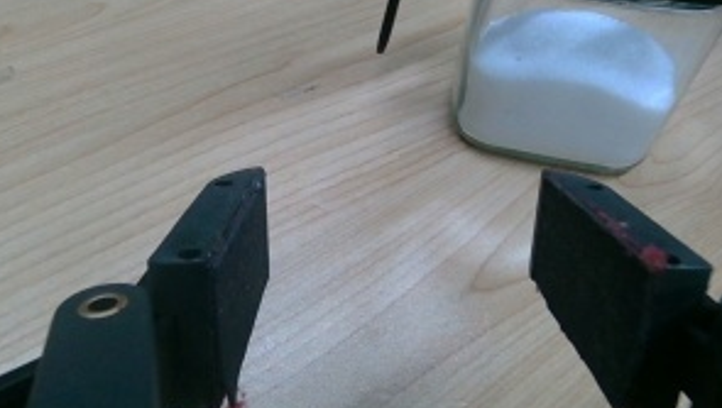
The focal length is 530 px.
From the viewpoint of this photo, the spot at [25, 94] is 20.4 cm away.
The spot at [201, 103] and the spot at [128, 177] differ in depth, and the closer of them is the spot at [128, 177].
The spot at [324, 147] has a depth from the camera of 19.4 cm.
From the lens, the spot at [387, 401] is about 13.3 cm away.
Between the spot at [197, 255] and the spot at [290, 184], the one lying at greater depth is the spot at [290, 184].
